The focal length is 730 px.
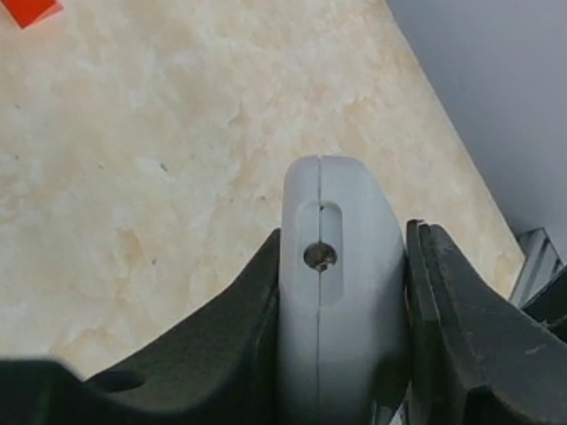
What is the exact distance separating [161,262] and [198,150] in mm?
83

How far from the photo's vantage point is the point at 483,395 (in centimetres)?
7.3

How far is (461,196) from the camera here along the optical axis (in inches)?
28.51

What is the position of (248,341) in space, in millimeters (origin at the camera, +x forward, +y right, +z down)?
(93, -4, 16)

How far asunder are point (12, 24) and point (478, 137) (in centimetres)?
55.4

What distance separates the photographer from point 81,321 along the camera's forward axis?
1.266 feet

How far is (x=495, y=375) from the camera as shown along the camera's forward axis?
0.081m

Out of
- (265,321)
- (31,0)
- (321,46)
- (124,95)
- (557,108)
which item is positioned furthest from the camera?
(557,108)

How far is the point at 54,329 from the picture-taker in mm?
374

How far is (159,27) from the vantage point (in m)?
0.483

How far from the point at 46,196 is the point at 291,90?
0.775ft

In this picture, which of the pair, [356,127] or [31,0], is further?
[356,127]

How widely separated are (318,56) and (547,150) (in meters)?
0.324

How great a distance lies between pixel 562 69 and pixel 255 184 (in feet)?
1.330

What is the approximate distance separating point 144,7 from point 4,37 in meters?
0.107

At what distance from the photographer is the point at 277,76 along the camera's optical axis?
1.843ft

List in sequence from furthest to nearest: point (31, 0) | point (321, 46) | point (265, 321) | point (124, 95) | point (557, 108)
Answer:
point (557, 108)
point (321, 46)
point (124, 95)
point (31, 0)
point (265, 321)

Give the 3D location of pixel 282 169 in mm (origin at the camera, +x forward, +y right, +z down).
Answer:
(535, 1, -32)

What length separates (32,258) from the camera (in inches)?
14.80

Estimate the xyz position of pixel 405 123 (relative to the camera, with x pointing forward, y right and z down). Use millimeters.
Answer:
(683, 117, -85)

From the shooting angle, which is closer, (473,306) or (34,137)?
(473,306)

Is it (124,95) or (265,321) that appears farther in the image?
(124,95)

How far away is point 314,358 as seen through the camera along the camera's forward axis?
0.355 feet
